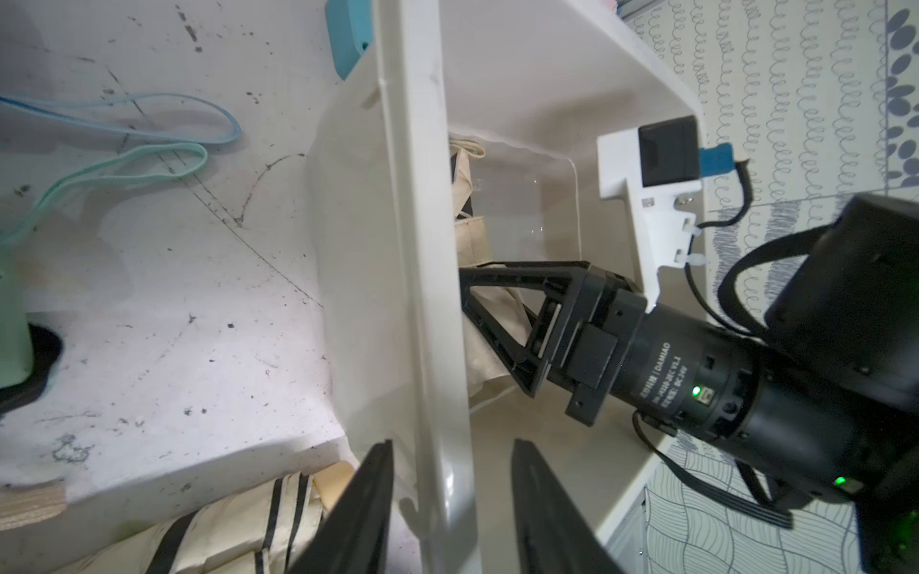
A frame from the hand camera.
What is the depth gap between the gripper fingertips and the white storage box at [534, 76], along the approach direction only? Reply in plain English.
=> In the gripper's forward direction, the gap from the tips to the white storage box at [534, 76] measures 13.3 cm.
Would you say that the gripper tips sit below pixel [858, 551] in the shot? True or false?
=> False.
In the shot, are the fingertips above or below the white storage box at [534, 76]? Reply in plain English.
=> In the shot, the fingertips are below the white storage box at [534, 76].
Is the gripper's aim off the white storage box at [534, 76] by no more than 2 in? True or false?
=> false
